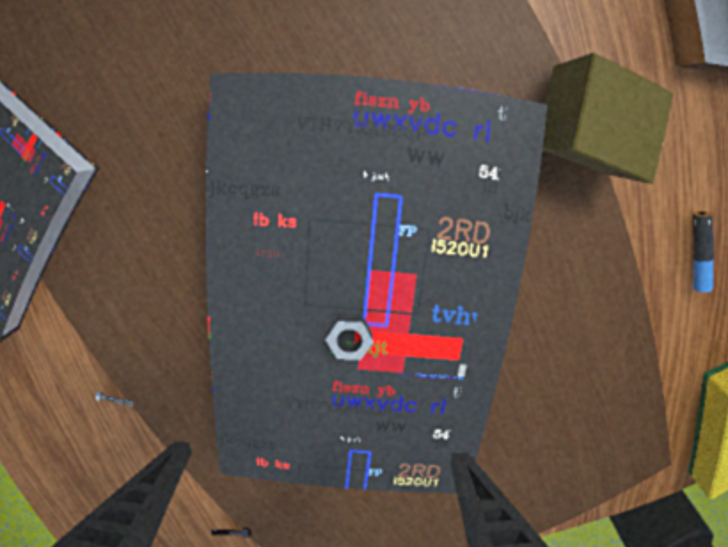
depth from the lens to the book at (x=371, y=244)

approx. 204 mm

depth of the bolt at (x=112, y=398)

approx. 261 mm

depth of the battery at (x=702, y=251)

approx. 225 mm

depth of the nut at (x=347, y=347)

approx. 214 mm

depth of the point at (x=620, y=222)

approx. 233 mm

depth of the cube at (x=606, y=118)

approx. 172 mm

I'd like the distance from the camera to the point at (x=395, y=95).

approx. 185 mm

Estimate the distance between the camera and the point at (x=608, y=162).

approx. 178 mm

